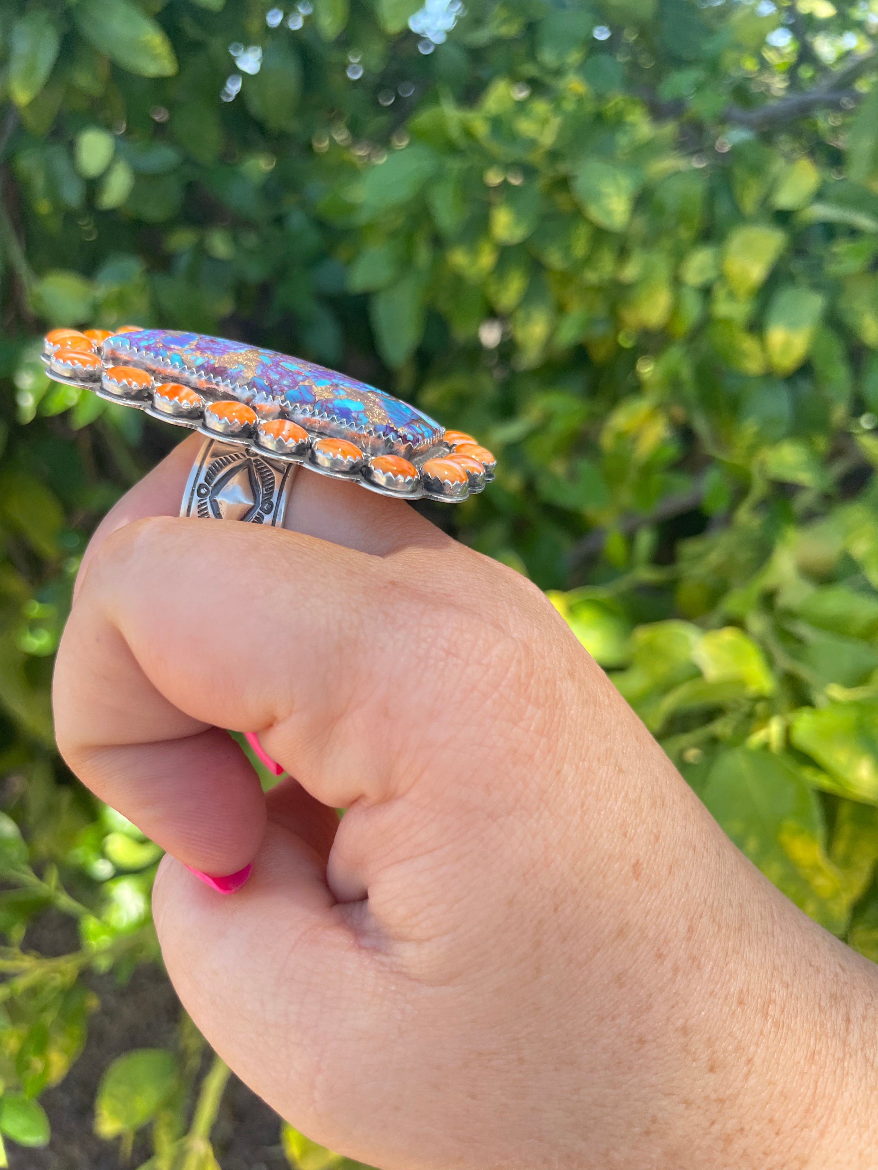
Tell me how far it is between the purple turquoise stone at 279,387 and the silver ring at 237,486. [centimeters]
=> about 1.5 centimeters
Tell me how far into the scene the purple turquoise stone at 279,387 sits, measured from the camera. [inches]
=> about 6.5 inches
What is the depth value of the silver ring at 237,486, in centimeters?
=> about 16.3 centimeters
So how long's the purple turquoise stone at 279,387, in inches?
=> about 1.9 inches
